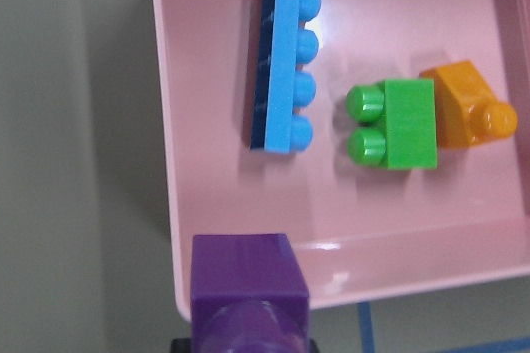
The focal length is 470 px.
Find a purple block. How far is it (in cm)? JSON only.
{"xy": [249, 293], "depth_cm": 12.7}
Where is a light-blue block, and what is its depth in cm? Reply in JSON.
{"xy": [285, 90], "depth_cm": 33.2}
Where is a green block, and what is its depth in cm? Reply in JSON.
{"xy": [394, 108], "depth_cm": 34.1}
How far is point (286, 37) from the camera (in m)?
0.336
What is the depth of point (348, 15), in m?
0.379
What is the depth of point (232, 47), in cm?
36.4
